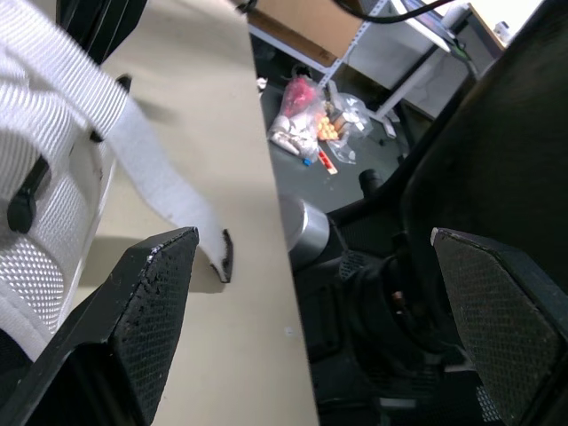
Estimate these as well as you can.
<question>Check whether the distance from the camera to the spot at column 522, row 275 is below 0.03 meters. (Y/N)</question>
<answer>N</answer>
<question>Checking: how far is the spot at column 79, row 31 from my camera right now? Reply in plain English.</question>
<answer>Roughly 0.134 meters.</answer>
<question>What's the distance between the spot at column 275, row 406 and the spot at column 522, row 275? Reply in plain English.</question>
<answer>Somewhere around 0.117 meters.</answer>
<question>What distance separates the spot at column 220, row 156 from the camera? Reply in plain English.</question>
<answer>0.215 meters.</answer>
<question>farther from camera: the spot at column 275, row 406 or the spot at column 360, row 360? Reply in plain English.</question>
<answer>The spot at column 360, row 360 is further.</answer>
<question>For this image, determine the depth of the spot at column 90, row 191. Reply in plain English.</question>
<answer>Depth: 0.143 meters.</answer>
